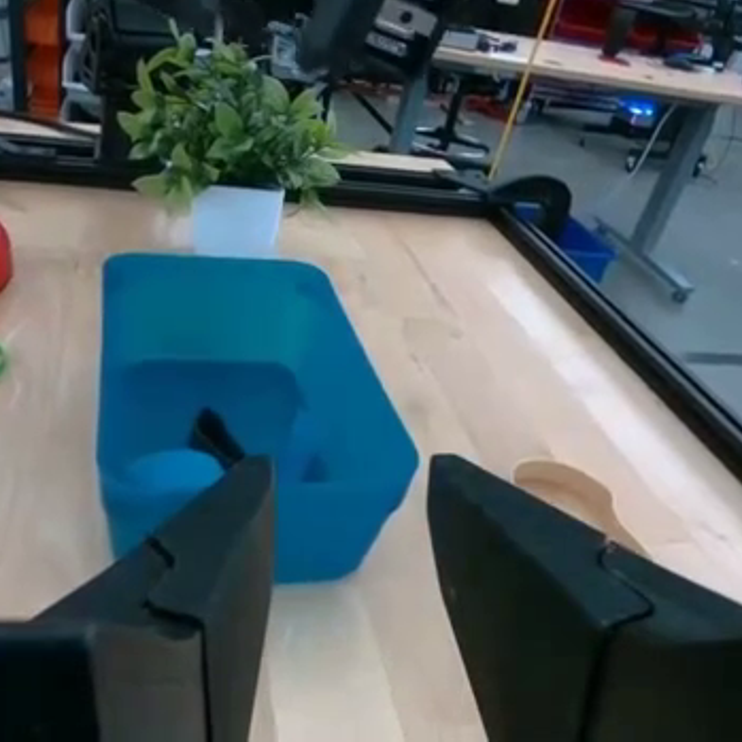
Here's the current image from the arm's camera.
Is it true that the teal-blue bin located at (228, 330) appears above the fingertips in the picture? Yes
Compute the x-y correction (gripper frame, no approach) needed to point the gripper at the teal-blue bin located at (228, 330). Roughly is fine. 4 centimeters to the left, then 7 centimeters down
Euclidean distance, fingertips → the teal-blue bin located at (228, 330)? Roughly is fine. About 31 centimeters
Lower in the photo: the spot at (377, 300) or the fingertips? The fingertips
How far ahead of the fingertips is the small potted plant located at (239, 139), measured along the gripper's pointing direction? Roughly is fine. About 38 centimeters
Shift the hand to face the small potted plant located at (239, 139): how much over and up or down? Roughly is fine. 4 centimeters to the left, then 4 centimeters up
